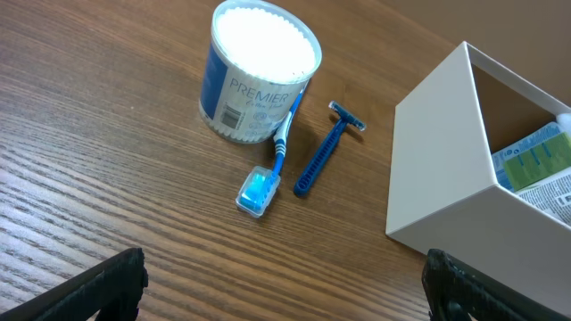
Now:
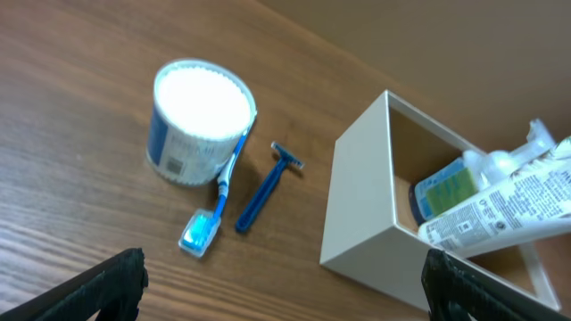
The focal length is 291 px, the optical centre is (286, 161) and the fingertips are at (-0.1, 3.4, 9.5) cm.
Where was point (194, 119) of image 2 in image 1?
[255, 60]
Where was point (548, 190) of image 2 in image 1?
out of view
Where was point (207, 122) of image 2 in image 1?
[270, 64]
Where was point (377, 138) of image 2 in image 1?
[459, 92]
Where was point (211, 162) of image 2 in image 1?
[269, 115]
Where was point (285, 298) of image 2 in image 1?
[350, 268]
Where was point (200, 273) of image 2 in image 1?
[258, 234]
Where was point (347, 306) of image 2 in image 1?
[416, 282]
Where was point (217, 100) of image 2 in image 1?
[279, 42]
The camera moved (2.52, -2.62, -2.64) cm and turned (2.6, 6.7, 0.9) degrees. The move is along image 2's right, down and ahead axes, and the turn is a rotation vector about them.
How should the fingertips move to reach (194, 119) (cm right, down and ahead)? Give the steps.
Match in image 1: (255, 60)
Lens distortion: small
With the camera's turn undone = (255, 60) rotated by (-2.6, -6.7, -0.9) degrees = (219, 74)
Parallax in y = 74 - 119 = -45 px
Pixels from centre = 74 - 161 = -87 px
Depth = (focal length × move down - pixels from centre × move ahead) / parallax = (291 × (-2.62) - (-87) × (-2.64)) / (-45) = (-762.42 - 229.68) / (-45) = -992.1 / (-45) = 22.0 cm
Right of the camera = (x - centre x) × depth / focal length = (194 - 286) × 22.0 / 291 = -7.0 cm
Down from the camera = (y - centre y) × depth / focal length = (119 - 161) × 22.0 / 291 = -3.2 cm
From the fingertips = (right, down, depth) - fingertips = (-7.0, -3.2, 22.0) - (-0.1, 3.4, 9.5) = (-6.9, -6.6, 12.5) cm
Between the fingers? no
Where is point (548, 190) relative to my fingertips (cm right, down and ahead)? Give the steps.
Match in image 1: out of view, so can't triangulate
Estimated depth ≈ 24.3 cm
Right of the camera ≈ 22.2 cm
Down from the camera ≈ 2.5 cm
From the fingertips = (right, down, depth) - fingertips = (22.2, 2.5, 24.3) - (-0.1, 3.4, 9.5) = (22.3, -0.9, 14.8) cm
Between the fingers? no
